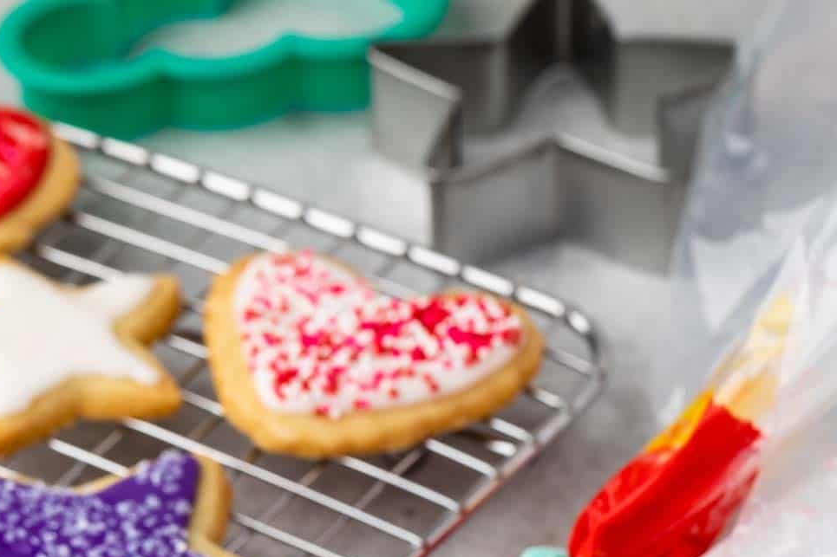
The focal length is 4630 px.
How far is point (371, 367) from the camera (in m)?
0.90
